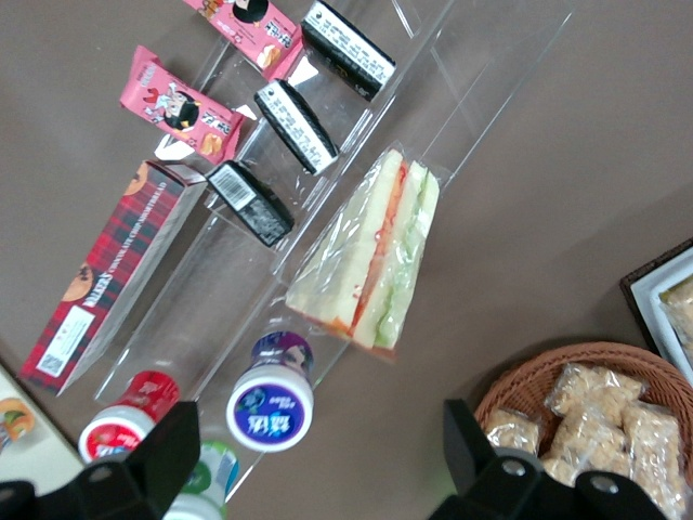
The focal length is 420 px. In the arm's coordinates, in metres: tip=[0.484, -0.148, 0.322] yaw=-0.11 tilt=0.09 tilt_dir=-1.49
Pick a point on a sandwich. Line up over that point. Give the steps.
Sandwich: pixel (352, 287)
Where the gripper would land: (331, 330)
Offset right in the picture ≈ 0.012 m
Offset up in the picture ≈ 0.020 m
Picture right, in the arm's axes = (cos(yaw), sin(yaw)) = (cos(-0.11), sin(-0.11)) = (0.994, -0.110)
Picture up, in the arm's axes = (-sin(yaw), cos(yaw)) = (0.110, 0.994)
Move = offset right * picture right + offset up * picture up = 0.012 * (0.994, -0.110) + 0.020 * (0.110, 0.994) = (0.014, 0.019) m
New position = tip + move = (0.484, -0.148) + (0.014, 0.019) = (0.498, -0.129) m
Distance to move = sqrt(0.014^2 + 0.019^2) = 0.024 m
Lined up before moving (within 0.02 m)? 0.024 >= 0.02, so no
